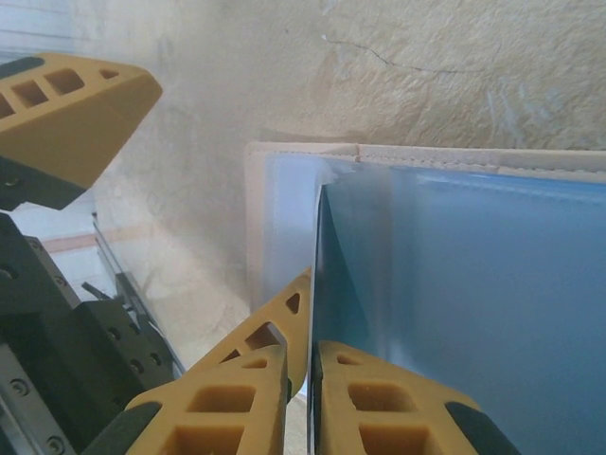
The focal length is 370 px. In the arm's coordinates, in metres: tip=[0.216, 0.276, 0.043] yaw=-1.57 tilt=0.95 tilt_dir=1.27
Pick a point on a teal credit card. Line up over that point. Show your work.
Teal credit card: at (331, 284)
Going straight down, the gripper lands at: (381, 326)
Error right in the picture ≈ -0.018 m
Error up in the picture ≈ 0.008 m
Picture right, in the arm's axes = (cos(yaw), sin(yaw)) = (cos(-1.57), sin(-1.57)) = (0.001, -1.000)
Picture up, in the arm's axes = (-sin(yaw), cos(yaw)) = (1.000, 0.001)
Move = error right × picture right + error up × picture up = -0.018 × (0.001, -1.000) + 0.008 × (1.000, 0.001) = (0.008, 0.018) m
Target = tip + move = (0.216, 0.276) + (0.008, 0.018) = (0.224, 0.294) m
Distance to move = √(0.008² + 0.018²) = 0.01970 m
Already lined up (within 0.02 m)? 0.01970 < 0.02, so yes
